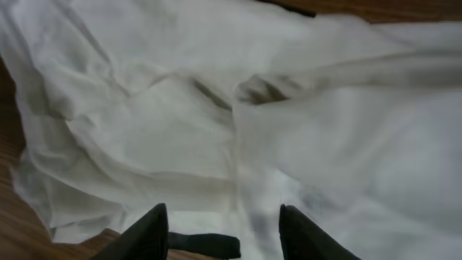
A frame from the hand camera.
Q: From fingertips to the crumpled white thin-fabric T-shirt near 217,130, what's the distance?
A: 7cm.
